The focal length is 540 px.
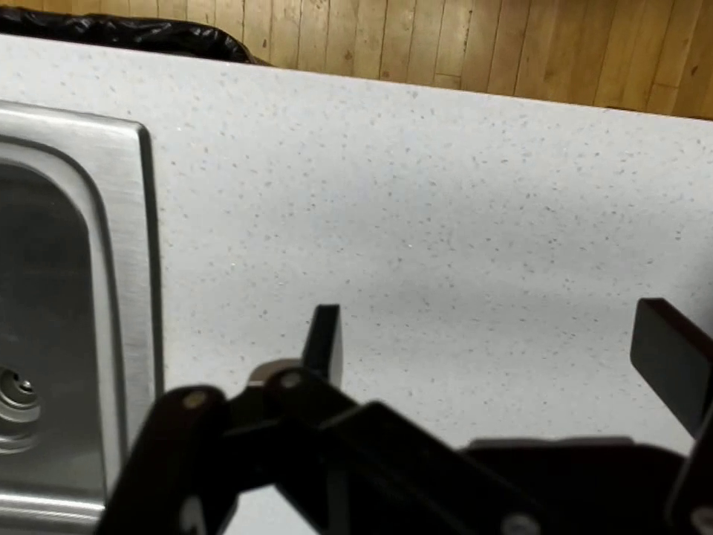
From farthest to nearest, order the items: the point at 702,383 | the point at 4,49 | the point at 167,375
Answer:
the point at 167,375
the point at 4,49
the point at 702,383

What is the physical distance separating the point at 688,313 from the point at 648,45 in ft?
3.113

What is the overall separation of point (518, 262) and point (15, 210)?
0.371 m

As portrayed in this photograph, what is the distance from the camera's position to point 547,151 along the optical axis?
1.140ft

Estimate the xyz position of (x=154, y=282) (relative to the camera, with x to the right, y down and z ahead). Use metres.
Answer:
(-0.139, 0.011, 0.385)

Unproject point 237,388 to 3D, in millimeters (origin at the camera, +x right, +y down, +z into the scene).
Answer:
(-89, 91, 415)

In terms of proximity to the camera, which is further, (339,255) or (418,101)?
(339,255)

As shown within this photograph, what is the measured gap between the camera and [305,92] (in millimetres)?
340

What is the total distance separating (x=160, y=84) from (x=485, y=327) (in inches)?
10.58

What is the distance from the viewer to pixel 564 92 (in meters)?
1.130

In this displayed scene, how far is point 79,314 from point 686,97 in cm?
121.3

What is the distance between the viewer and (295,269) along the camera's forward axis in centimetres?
38.2

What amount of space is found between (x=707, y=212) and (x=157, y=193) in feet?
1.208

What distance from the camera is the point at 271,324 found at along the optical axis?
0.397 meters

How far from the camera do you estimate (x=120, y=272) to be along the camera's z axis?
37.8cm

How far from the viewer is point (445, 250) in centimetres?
37.2

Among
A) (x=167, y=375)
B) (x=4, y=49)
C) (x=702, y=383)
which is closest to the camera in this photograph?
(x=702, y=383)

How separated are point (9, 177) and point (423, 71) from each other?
898mm

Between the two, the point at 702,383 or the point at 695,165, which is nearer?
the point at 702,383

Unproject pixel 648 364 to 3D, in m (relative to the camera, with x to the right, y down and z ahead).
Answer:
(0.082, 0.027, 0.150)

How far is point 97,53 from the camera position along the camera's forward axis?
0.337 meters

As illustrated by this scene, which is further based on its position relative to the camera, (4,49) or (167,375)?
(167,375)

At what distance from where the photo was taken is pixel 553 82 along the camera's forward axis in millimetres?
1125
